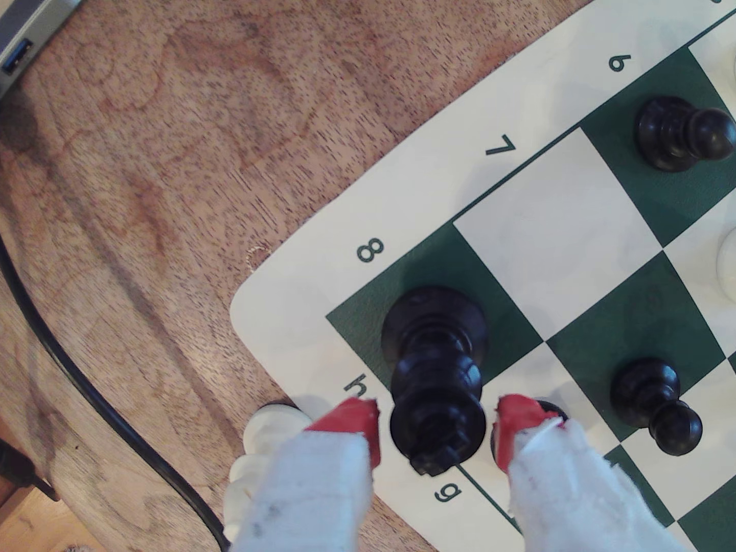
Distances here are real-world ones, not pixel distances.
### I'm wondering how far the point at (544,363) is from the point at (706,263). Reply in plain English.
Somewhere around 48 millimetres.

### how far away is the point at (706,263) from the camera in this shot
Reply in plain English.
I'd say 136 millimetres.

### Estimate depth: the point at (263,192). Reply in plain English.
143 millimetres or so.

### What distance separates the point at (544,363) from the camera? Reply in plain English.
Roughly 145 millimetres.

### does the point at (163,232) sit further than 70 millimetres away from the lens
yep

### What's the distance from my viewpoint to the point at (654,47)? Reply in plain English.
The point at (654,47) sits about 127 millimetres away.

